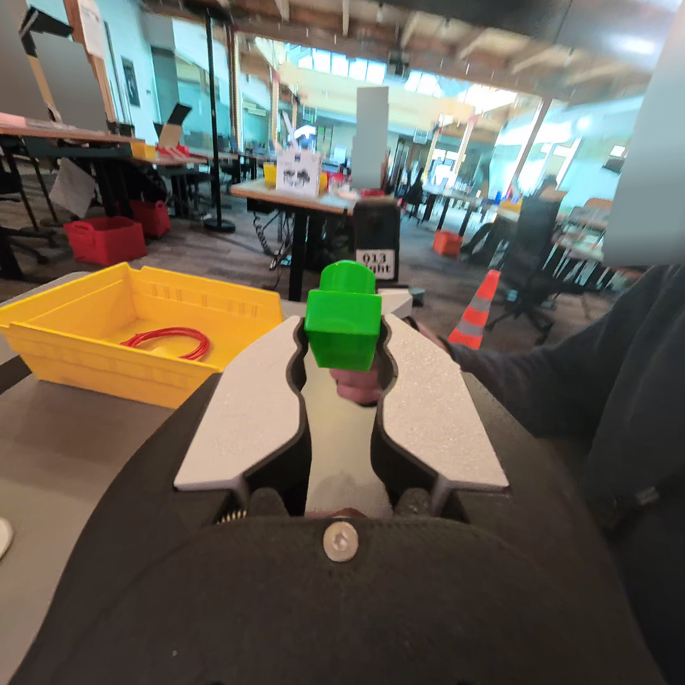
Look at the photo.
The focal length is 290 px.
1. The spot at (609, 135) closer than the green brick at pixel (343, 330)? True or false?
false
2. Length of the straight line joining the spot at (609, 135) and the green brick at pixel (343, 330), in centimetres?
693.1
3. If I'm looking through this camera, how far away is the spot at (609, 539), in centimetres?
24.6
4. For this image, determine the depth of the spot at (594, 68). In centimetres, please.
446.7
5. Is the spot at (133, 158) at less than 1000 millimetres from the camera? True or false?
false
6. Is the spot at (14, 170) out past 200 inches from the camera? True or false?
false
